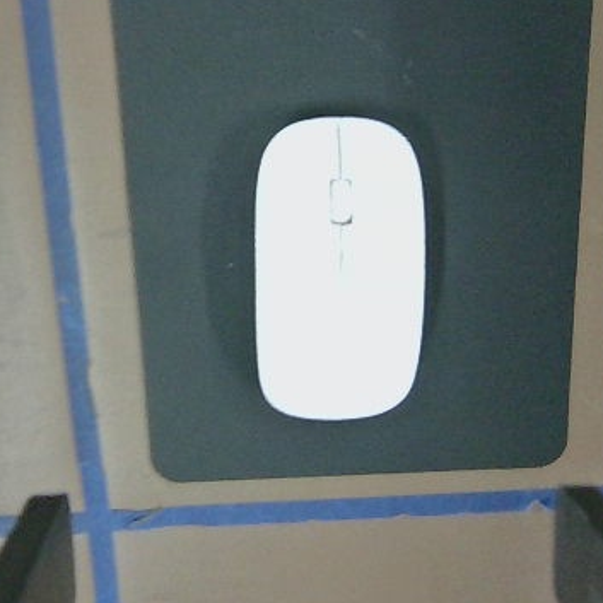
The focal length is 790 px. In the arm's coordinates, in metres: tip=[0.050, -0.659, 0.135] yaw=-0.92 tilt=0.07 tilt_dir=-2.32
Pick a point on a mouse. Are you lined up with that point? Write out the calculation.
Mouse: at (339, 200)
Where the gripper would land: (280, 329)
Offset right in the image ≈ 0.020 m
Offset up in the image ≈ 0.045 m
Image right, in the arm's axes = (cos(yaw), sin(yaw)) = (cos(-0.92), sin(-0.92)) = (0.606, -0.796)
Image up, in the arm's axes = (-sin(yaw), cos(yaw)) = (0.796, 0.606)
Move = offset right · image right + offset up · image up = 0.020 · (0.606, -0.796) + 0.045 · (0.796, 0.606) = (0.048, 0.011) m
Goal = tip + move = (0.050, -0.659) + (0.048, 0.011) = (0.098, -0.648) m
Length of the move = √(0.048² + 0.011²) = 0.049 m
Lined up (within 0.02 m)? 0.049 ≥ 0.02, so no
